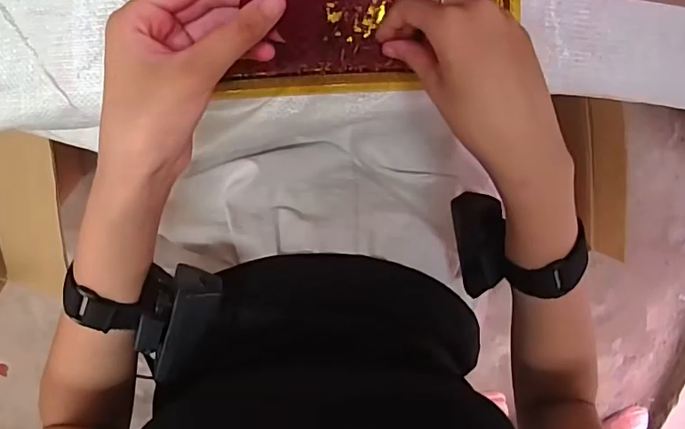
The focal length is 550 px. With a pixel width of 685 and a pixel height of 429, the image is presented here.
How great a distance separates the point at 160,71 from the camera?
24.2 cm

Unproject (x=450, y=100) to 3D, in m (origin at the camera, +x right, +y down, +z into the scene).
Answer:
(0.061, -0.062, 0.296)

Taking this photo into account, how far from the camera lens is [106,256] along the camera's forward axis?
269mm

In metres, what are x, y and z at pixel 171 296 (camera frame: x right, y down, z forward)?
(-0.095, 0.046, 0.293)

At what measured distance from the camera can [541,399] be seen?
1.210 feet

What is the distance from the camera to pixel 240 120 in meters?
0.377

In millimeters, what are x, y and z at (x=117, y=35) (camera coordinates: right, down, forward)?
(-108, -90, 245)

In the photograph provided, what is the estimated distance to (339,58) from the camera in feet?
1.171

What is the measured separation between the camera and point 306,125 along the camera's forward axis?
1.264 feet

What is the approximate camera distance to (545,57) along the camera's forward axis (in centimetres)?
38.4

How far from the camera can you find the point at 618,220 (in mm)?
747

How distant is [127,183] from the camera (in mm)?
246
